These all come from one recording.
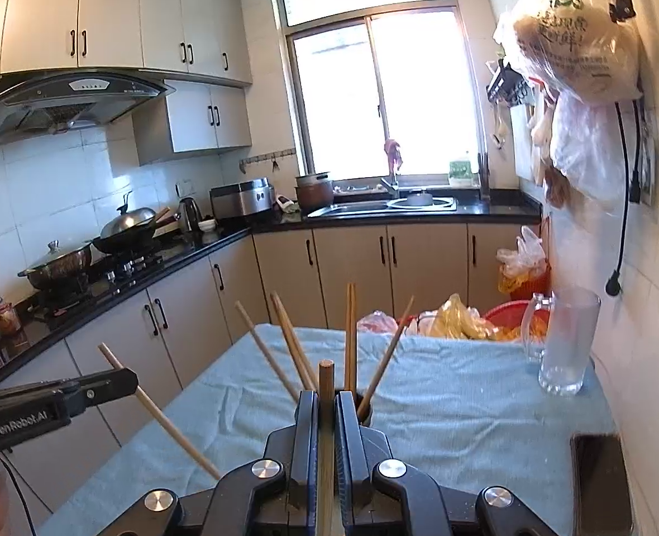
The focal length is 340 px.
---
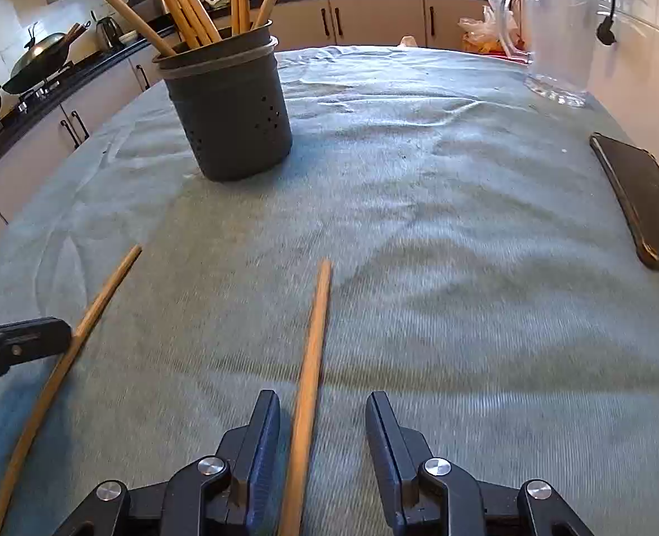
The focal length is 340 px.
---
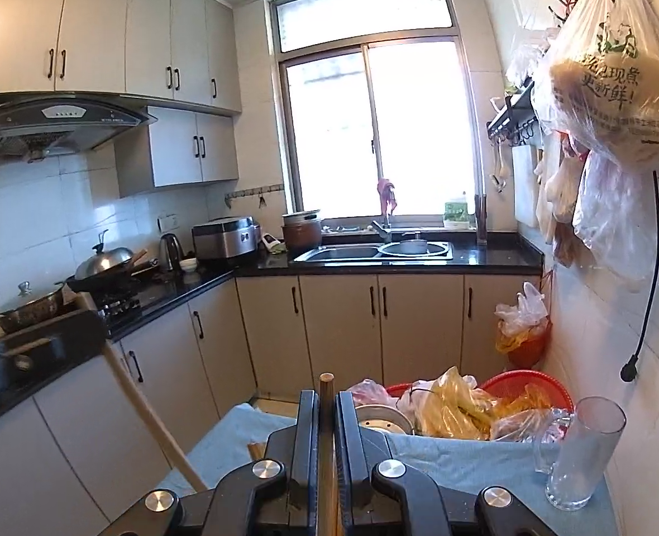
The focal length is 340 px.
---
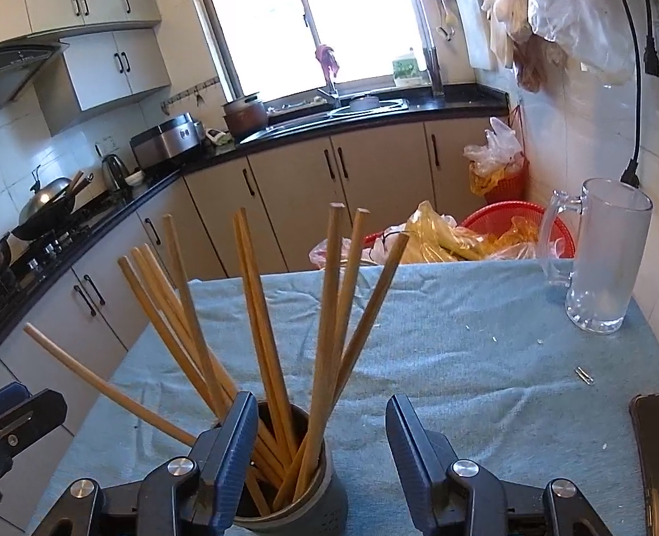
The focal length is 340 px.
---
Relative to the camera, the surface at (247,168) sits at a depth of 142.6 centimetres.
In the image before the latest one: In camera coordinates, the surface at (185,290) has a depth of 140.5 centimetres.
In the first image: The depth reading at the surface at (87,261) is 108.8 centimetres.
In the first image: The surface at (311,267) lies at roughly 175.9 centimetres from the camera.
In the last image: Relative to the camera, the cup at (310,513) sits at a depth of 15.5 centimetres.
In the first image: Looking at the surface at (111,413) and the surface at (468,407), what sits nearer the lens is the surface at (468,407).
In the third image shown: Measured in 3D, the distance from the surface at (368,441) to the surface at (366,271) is 138.8 centimetres.
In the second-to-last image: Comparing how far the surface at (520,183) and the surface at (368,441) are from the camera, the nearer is the surface at (368,441).
